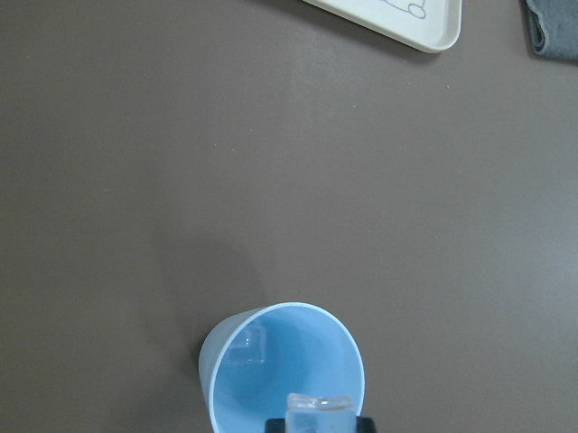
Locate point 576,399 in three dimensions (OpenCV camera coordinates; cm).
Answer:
(25.7, 16.1, 37.3)

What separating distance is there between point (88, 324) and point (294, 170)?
164 millimetres

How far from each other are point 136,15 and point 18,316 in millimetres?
197

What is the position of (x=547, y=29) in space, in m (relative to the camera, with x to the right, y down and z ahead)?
(0.257, -0.189, 0.416)

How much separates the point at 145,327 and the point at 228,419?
2.81 inches

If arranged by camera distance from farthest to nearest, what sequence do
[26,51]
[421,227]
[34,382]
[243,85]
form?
[421,227] → [243,85] → [26,51] → [34,382]

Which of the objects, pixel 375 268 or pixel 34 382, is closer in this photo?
pixel 34 382

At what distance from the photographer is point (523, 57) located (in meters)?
0.412

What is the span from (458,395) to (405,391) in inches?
1.98

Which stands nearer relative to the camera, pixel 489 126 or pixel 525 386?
pixel 525 386

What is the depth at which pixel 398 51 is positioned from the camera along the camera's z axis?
0.353m

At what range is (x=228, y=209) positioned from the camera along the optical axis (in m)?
0.278

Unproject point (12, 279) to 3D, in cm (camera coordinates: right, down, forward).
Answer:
(-15.1, 3.3, 22.7)

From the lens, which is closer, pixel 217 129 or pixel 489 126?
pixel 217 129

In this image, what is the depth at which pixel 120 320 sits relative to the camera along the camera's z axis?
24.5 centimetres

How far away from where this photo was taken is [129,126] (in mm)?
262

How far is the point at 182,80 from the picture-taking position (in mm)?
279

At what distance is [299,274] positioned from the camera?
0.953ft

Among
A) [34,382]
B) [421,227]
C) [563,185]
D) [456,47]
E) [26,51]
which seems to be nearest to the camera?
[34,382]

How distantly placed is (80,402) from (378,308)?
0.201 m

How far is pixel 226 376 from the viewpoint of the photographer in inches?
10.17

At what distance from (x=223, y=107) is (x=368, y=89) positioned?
12.1cm

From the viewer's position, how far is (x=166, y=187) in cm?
26.5
